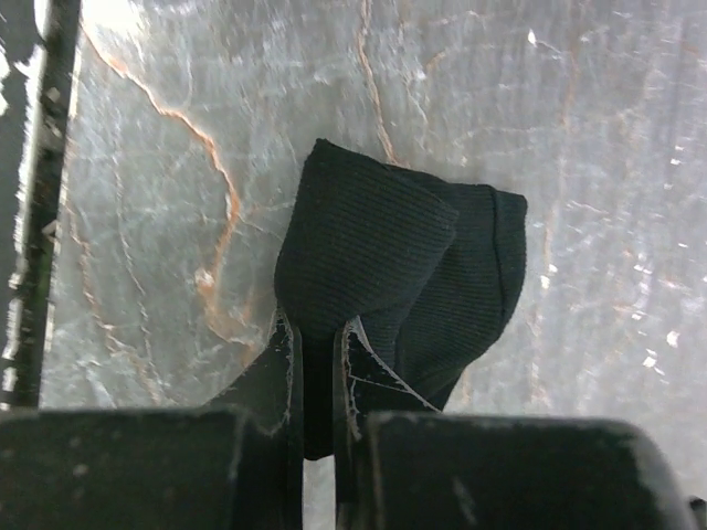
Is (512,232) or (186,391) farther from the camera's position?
(512,232)

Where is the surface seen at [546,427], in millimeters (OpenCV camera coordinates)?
(14, 12, 34)

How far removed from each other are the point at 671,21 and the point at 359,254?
22.0 cm

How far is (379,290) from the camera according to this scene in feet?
0.451

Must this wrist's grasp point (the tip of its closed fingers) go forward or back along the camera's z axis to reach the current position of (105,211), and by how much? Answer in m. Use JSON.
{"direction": "back", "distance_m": 0.018}

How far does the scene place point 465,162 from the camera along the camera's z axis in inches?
7.68

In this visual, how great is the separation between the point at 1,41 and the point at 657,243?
1.032ft

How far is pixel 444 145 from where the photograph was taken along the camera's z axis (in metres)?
0.188

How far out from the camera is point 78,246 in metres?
0.130

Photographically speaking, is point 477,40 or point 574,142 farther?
point 574,142

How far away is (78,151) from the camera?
0.125 m

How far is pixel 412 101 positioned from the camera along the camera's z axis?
17.5 centimetres

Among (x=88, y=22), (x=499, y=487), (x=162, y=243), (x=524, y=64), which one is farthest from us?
(x=524, y=64)

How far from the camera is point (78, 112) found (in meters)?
0.123

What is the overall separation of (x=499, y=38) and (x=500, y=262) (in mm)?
89

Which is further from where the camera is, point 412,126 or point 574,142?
point 574,142

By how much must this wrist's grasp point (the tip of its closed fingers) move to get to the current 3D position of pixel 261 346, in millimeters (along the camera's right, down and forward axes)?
(-23, 11, 18)

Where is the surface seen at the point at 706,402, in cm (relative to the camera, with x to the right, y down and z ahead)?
(26.3, 10.3, 36.9)

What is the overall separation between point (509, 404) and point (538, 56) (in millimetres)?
164

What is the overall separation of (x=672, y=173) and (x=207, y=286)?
261 millimetres

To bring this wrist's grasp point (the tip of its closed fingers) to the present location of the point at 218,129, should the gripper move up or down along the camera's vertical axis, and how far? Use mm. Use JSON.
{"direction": "up", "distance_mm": 58}

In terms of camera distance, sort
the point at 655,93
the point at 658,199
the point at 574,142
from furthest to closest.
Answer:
the point at 658,199
the point at 655,93
the point at 574,142

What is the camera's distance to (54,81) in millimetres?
118

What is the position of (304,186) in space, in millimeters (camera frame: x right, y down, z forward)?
(-14, -23, 138)

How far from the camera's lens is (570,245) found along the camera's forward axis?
0.793ft

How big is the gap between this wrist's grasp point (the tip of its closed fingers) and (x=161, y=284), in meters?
0.051

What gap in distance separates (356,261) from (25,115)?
94mm
